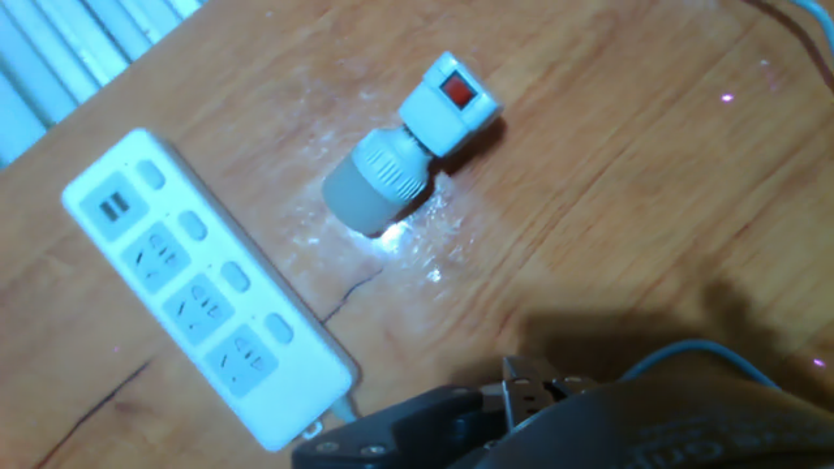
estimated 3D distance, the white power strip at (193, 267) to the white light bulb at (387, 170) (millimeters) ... 139
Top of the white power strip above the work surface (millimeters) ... 33
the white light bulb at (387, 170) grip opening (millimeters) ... 47
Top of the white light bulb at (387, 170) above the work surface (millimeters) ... 58
